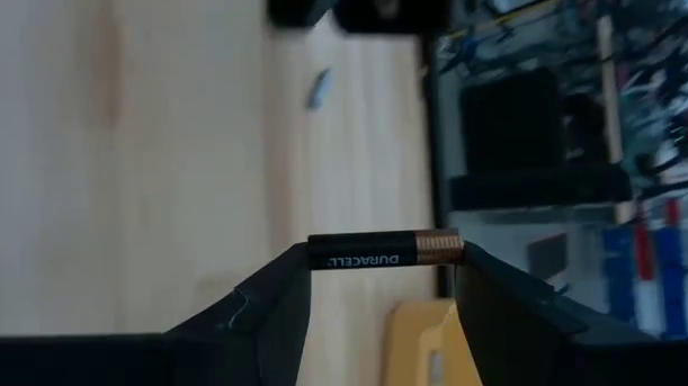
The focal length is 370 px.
- Is the distance from the camera to the point at (x=422, y=81) greater than the distance to the point at (x=672, y=18)? Return JSON.
- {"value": false}
- Check if the point at (x=525, y=216) is closer to camera than the point at (x=98, y=64). Return JSON.
- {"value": false}
- Give the range difference of the point at (x=524, y=7) relative to the point at (x=574, y=375). (Unit: cm) A rough figure will do. Return JSON.
- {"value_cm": 255}
- What's the length of the vector from the point at (x=574, y=375) to the point at (x=422, y=81)? (Unit: cm) A rough figure will do. Return JSON.
- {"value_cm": 50}
- What's the camera depth reading for the point at (x=387, y=161)? (Unit: cm) A rough figure will do. Return JSON.
- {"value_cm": 44}
- Please determine how far apart the point at (x=387, y=161) and the point at (x=98, y=64) are. (Unit: cm) A rough figure will do. Return JSON.
- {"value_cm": 30}
